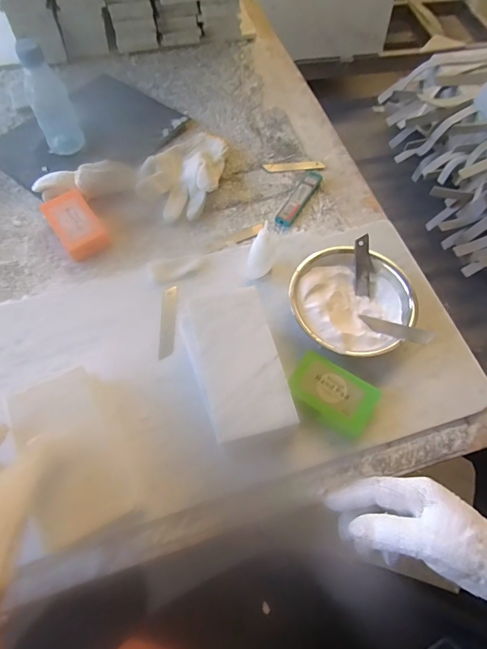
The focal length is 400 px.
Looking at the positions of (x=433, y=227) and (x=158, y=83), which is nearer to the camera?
(x=158, y=83)

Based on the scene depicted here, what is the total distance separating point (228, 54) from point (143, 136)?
0.294 m

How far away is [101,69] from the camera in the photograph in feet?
2.472

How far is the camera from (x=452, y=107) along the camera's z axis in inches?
60.96

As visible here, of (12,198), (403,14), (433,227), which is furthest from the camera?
(403,14)

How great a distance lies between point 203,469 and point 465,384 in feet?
1.088

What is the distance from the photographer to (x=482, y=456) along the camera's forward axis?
24.61 inches

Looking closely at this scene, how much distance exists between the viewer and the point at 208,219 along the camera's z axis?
1.928 ft

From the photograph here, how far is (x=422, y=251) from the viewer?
5.353 feet

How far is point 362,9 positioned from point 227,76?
1294mm

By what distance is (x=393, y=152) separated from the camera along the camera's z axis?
69.11 inches

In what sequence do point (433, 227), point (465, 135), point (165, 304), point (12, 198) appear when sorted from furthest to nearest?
point (433, 227), point (465, 135), point (12, 198), point (165, 304)

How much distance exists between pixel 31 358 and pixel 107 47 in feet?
2.028

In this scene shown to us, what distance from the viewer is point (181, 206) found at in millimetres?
587

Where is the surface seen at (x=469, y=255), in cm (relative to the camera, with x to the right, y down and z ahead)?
(87.4, -26.6, 152.8)

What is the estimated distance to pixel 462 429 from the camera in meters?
0.475

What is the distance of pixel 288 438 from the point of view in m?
0.431

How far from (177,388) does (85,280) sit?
208 millimetres

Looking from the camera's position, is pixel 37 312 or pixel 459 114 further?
pixel 459 114

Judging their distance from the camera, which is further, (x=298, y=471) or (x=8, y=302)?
(x=8, y=302)

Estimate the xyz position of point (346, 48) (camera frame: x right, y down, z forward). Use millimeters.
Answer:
(452, -1216, 1743)

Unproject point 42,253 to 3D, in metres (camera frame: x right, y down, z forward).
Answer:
(-0.287, -0.102, 0.566)

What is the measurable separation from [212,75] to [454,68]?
1.405 metres
